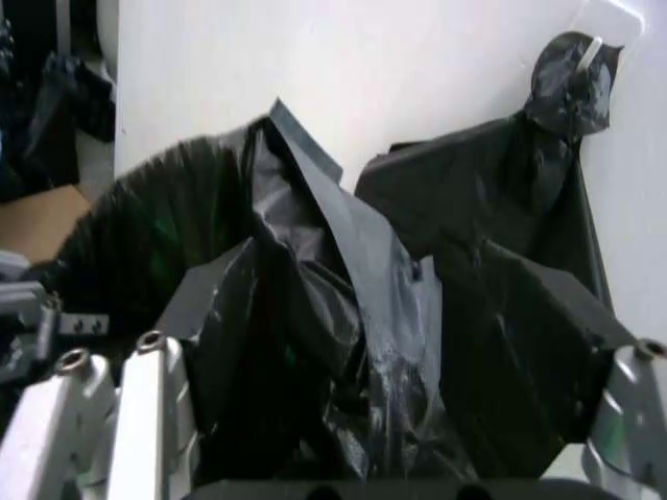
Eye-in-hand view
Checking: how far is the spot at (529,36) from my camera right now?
0.332m.

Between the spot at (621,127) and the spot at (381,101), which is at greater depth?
The spot at (381,101).

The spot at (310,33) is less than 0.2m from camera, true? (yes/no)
No.

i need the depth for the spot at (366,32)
0.418m.

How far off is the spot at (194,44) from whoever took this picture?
0.578m.

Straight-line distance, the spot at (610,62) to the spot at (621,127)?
0.046m.

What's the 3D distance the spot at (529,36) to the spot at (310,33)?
0.265m.

